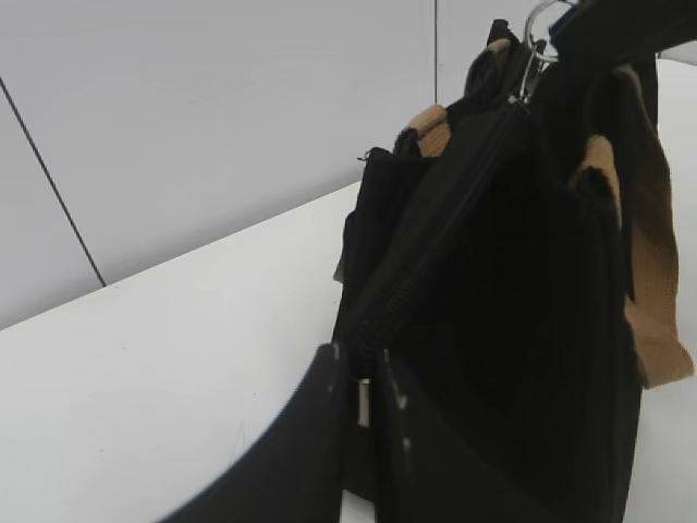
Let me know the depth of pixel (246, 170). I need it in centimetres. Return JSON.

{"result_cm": 53.0}

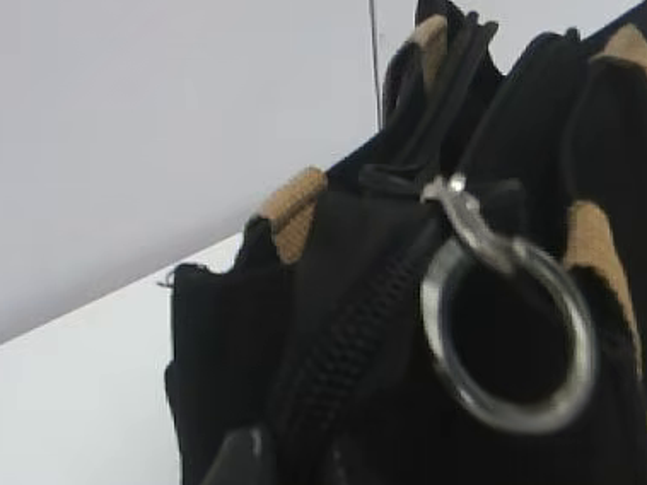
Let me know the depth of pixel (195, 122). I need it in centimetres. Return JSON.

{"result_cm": 53.7}

